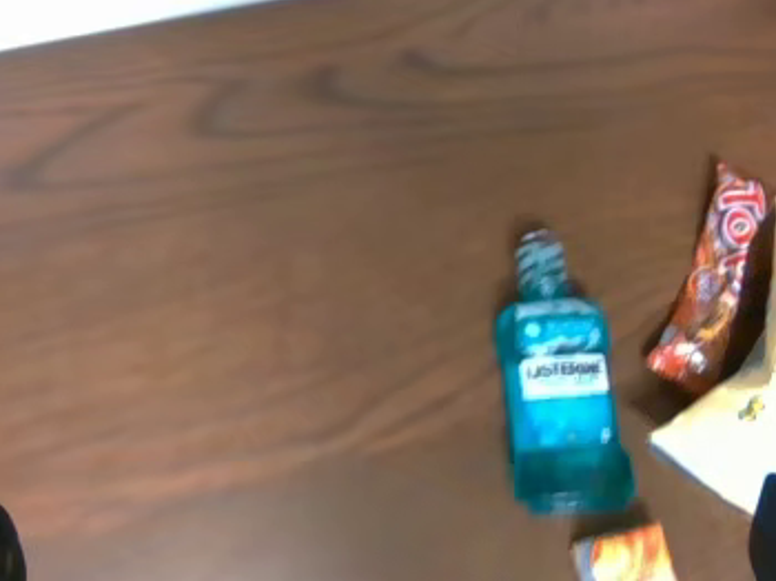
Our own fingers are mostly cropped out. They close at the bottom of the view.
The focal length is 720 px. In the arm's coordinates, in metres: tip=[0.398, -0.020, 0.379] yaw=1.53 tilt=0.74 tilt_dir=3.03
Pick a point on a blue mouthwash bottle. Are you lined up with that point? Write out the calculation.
Blue mouthwash bottle: at (573, 471)
Spot straight below the gripper: (327, 525)
Error right in the picture: about 0.155 m
Error up in the picture: about 0.034 m
Picture right, in the arm's axes = (cos(yaw), sin(yaw)) = (cos(1.53), sin(1.53)) = (0.041, 0.999)
Picture up, in the arm's axes = (-sin(yaw), cos(yaw)) = (-0.999, 0.041)
Move = error right * picture right + error up * picture up = 0.155 * (0.041, 0.999) + 0.034 * (-0.999, 0.041) = (-0.028, 0.156) m
Goal = tip + move = (0.398, -0.020) + (-0.028, 0.156) = (0.370, 0.136) m
Distance to move = sqrt((-0.028)^2 + 0.156^2) = 0.158 m
Lined up (within 0.02 m)? 0.158 >= 0.02, so no
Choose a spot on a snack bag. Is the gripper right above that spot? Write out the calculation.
Snack bag: at (763, 426)
Spot straight below the gripper: (327, 525)
Error right in the picture: about 0.263 m
Error up in the picture: about 0.060 m
Picture right, in the arm's axes = (cos(yaw), sin(yaw)) = (cos(1.53), sin(1.53)) = (0.041, 0.999)
Picture up, in the arm's axes = (-sin(yaw), cos(yaw)) = (-0.999, 0.041)
Move = error right * picture right + error up * picture up = 0.263 * (0.041, 0.999) + 0.060 * (-0.999, 0.041) = (-0.049, 0.265) m
Goal = tip + move = (0.398, -0.020) + (-0.049, 0.265) = (0.349, 0.245) m
Distance to move = sqrt((-0.049)^2 + 0.265^2) = 0.269 m
Lined up (within 0.02 m)? 0.269 >= 0.02, so no
